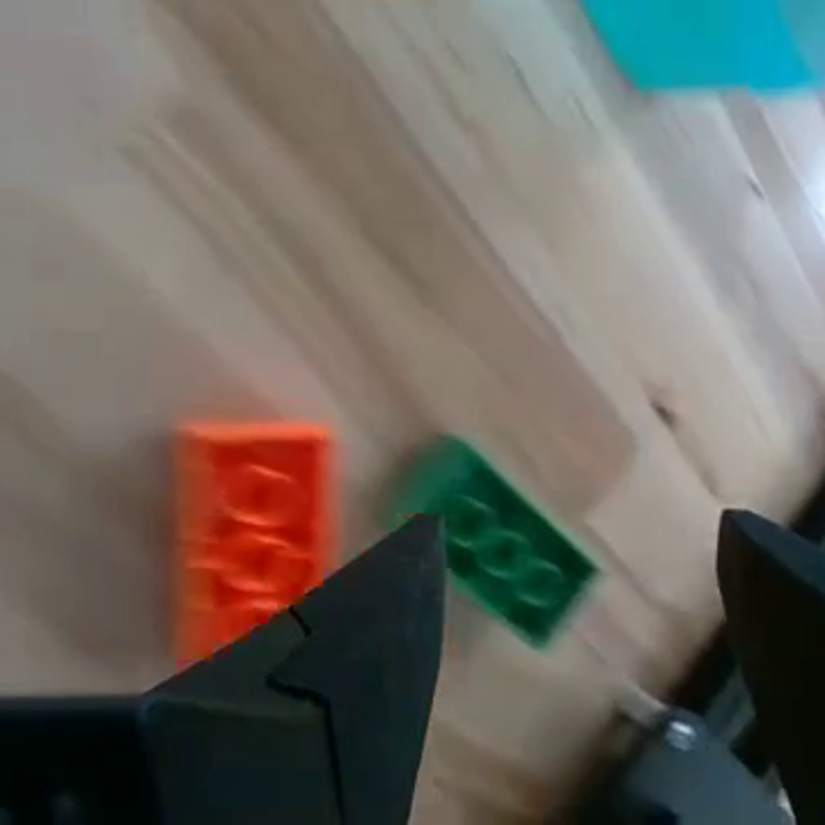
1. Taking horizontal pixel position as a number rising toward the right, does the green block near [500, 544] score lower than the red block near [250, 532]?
no
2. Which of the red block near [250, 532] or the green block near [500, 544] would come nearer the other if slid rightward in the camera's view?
the red block
